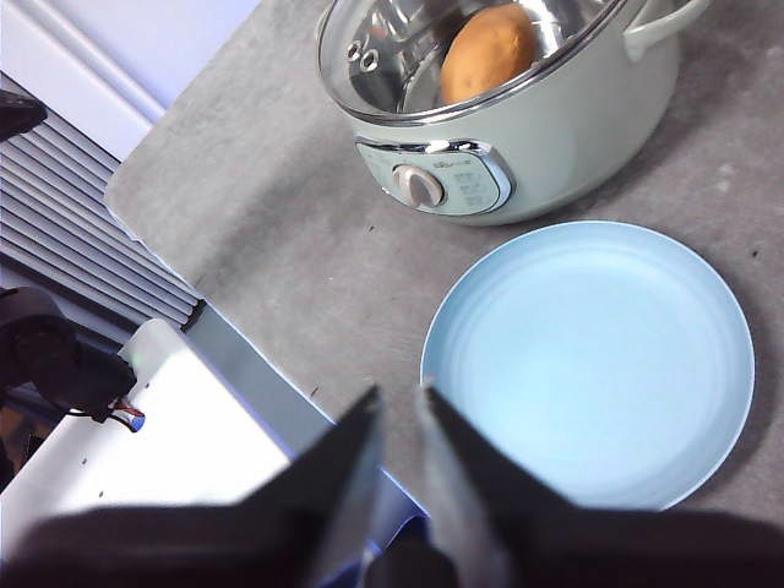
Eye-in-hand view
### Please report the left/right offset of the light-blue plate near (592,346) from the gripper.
right: 4.9 in

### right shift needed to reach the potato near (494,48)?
yes

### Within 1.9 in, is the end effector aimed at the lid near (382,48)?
no

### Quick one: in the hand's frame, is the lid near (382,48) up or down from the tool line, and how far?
up: 3.6 in

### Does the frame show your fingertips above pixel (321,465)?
yes

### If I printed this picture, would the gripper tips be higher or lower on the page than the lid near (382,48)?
lower

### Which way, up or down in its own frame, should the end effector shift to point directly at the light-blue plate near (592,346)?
down

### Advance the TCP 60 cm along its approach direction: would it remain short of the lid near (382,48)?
no

